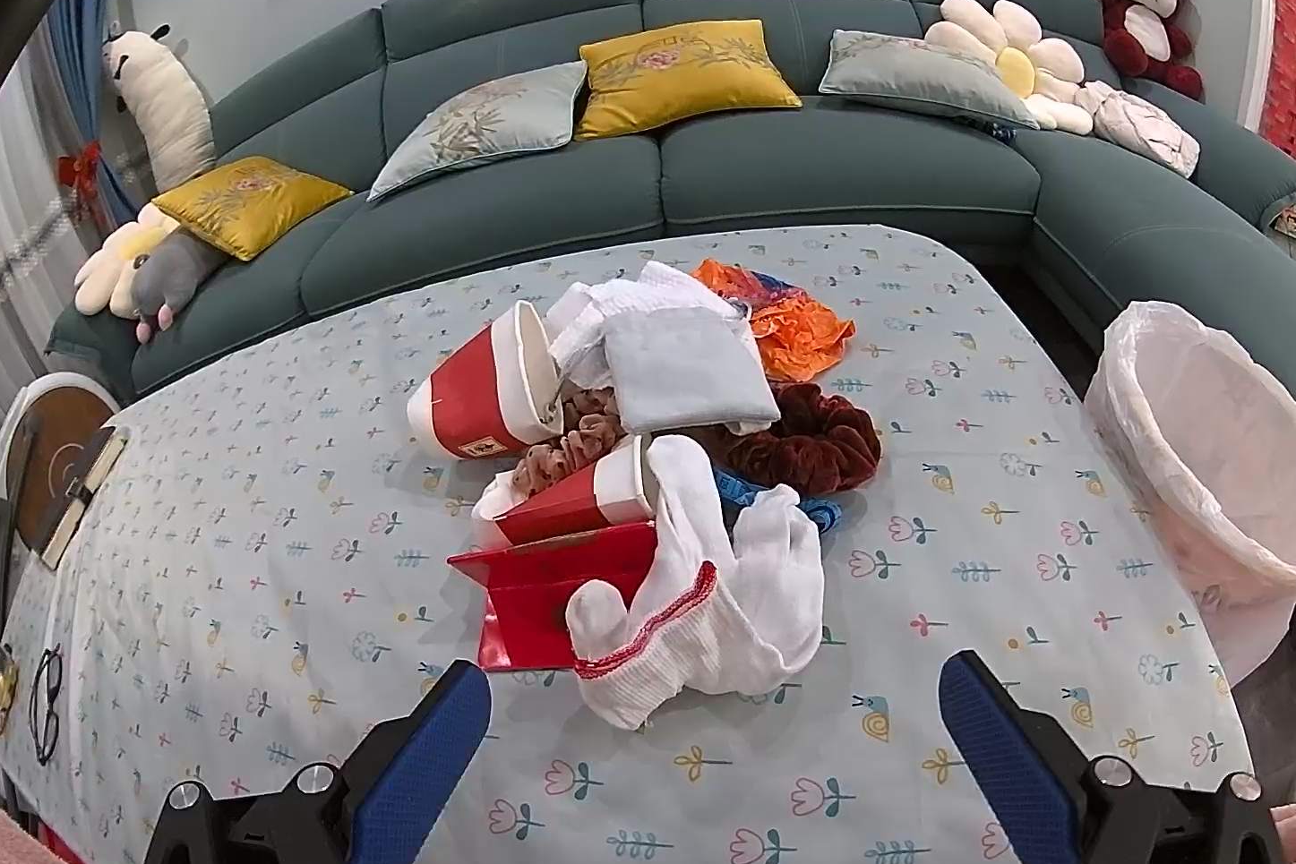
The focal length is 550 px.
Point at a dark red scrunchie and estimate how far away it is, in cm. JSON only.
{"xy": [820, 447], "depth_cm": 25.9}
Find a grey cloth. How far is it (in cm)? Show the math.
Location: (681, 370)
Edges: (611, 373), (761, 367)
Span in the image = sqrt((761 - 611)^2 + (373 - 367)^2) = 150 px
True span: about 7.5 cm
Depth = focal length * true span / span in the image = 550 * 7.5 / 150 = 27.5 cm
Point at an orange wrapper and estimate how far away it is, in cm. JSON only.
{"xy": [800, 337], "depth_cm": 33.6}
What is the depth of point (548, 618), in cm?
23.5
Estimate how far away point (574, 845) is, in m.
0.18
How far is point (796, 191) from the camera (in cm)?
77.6
